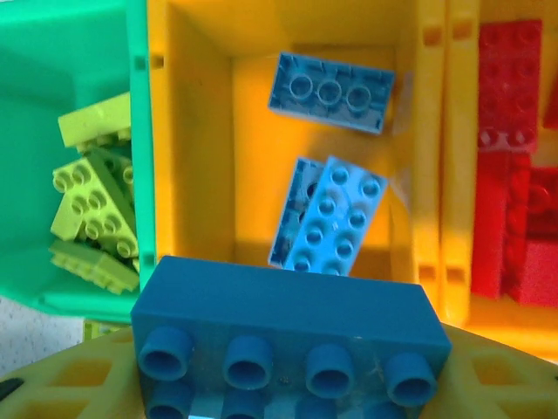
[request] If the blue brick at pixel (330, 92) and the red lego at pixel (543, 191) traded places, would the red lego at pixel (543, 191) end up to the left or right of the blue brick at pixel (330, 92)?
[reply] left
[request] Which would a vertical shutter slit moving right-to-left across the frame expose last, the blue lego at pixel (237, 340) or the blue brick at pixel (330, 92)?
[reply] the blue lego
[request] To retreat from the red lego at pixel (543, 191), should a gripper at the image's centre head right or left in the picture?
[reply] left
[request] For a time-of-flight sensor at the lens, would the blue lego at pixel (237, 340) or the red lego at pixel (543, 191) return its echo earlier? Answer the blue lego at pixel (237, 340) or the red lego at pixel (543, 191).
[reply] the blue lego
